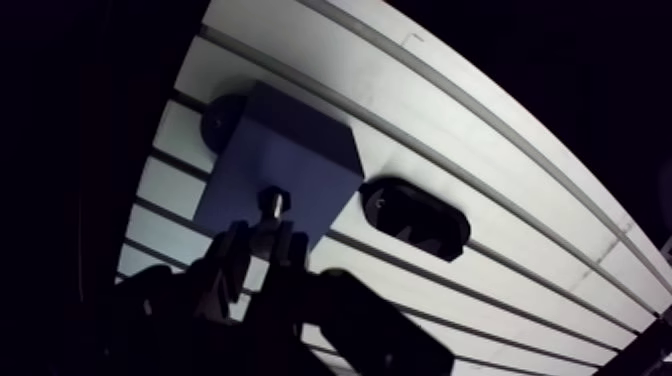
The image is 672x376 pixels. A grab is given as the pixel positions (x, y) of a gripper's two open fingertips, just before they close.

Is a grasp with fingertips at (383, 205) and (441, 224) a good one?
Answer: No

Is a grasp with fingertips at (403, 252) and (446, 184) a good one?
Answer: Yes

